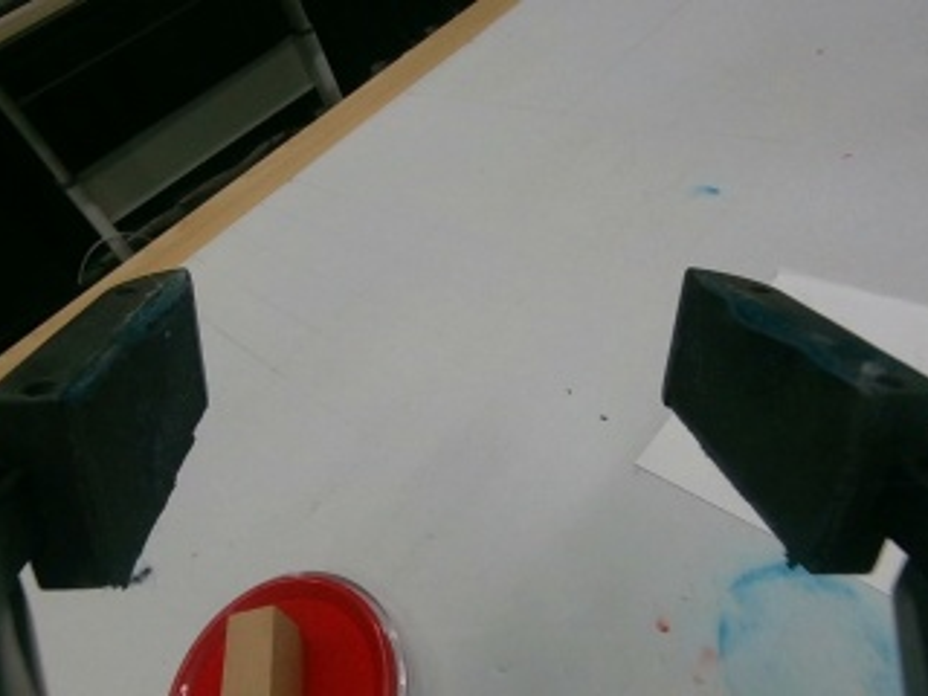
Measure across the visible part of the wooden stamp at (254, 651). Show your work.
Real span ≈ 2.3 cm
Opposite edges: (224, 651), (300, 651)
Span in the image = 300 - 224 = 76 px
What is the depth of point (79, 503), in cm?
7.1
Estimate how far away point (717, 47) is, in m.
0.382
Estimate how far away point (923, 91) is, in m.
0.294
